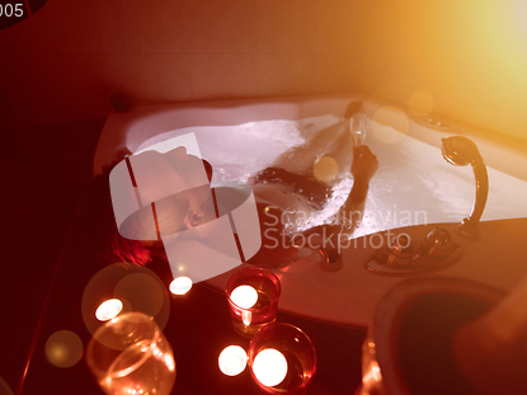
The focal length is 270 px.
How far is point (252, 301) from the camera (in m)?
0.48
